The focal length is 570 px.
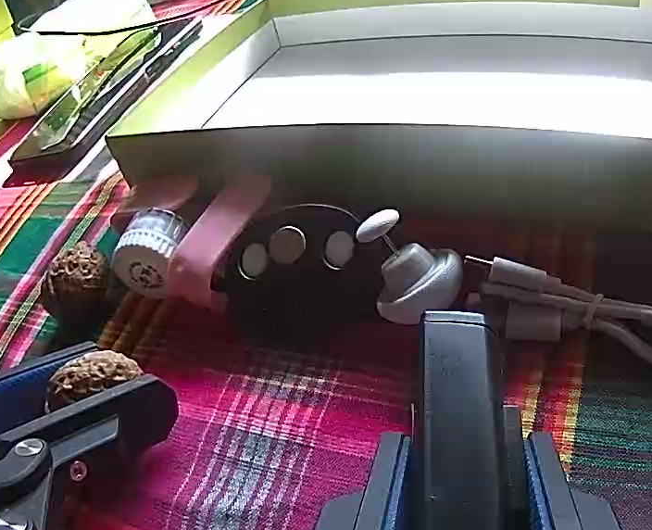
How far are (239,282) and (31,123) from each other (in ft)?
1.049

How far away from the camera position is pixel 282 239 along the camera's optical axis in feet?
0.517

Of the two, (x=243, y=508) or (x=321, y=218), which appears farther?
(x=321, y=218)

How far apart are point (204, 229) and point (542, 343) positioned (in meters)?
0.107

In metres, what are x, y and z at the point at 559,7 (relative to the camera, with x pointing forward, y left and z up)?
(0.242, -0.107, 0.129)

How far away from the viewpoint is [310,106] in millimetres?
257

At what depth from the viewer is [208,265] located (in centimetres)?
16.8

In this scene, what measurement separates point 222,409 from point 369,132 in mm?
91

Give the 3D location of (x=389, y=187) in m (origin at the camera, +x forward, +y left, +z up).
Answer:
(0.181, -0.020, 0.025)

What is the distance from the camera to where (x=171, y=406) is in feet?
0.483

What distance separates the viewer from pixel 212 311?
17.3 centimetres

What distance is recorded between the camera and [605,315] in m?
0.132

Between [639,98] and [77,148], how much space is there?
28.7cm

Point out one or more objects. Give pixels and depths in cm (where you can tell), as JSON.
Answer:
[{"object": "grey knob", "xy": [418, 279], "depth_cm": 14.5}, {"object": "cable", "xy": [583, 317]}]

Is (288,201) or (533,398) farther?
(288,201)

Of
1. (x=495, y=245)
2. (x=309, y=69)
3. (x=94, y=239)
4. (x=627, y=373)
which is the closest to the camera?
(x=627, y=373)

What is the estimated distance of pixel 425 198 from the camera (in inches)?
7.03

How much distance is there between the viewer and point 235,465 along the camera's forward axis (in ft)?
0.464
